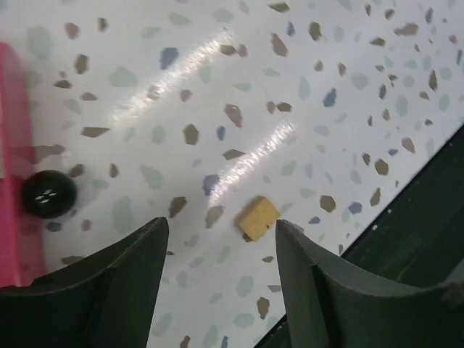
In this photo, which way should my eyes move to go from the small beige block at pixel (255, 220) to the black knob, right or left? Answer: Left.
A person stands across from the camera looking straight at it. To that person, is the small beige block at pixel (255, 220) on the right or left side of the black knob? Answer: Left.
